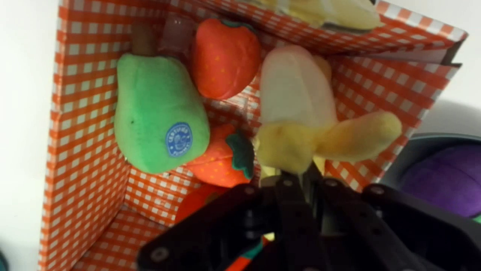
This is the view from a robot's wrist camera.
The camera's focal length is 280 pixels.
**If x were measured leftward from the right edge, which of the green pear plush at (161, 123) and the image centre would have the higher x, the centre or the object?**
the object

**To drag a selection box from the center of the green pear plush at (161, 123) to the center of the red round plush at (226, 54) in top-origin pixel coordinates, would the y displacement be negative or positive?**
negative

